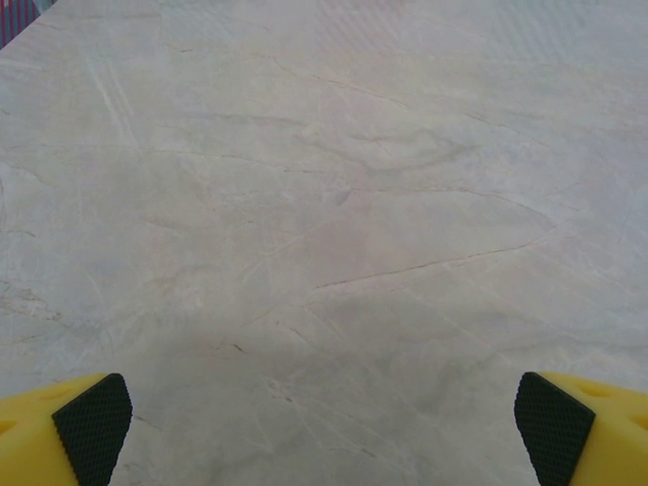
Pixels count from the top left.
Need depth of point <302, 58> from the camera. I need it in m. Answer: 0.27 meters
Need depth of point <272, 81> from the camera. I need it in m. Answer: 0.26 meters
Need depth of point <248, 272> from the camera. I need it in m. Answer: 0.17 meters
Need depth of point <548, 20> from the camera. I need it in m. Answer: 0.30 meters
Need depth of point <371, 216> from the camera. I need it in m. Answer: 0.19 meters
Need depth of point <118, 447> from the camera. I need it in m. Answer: 0.09 meters
